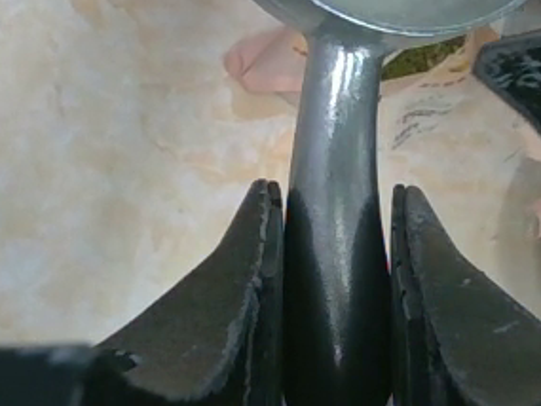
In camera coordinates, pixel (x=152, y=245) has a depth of 49.6 cm.
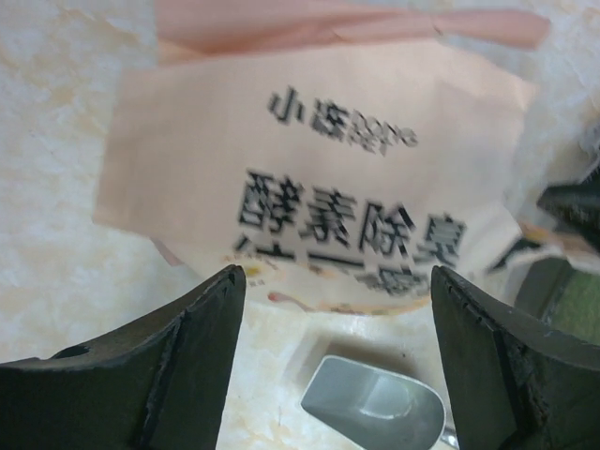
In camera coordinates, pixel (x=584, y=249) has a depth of 21.6 cm.
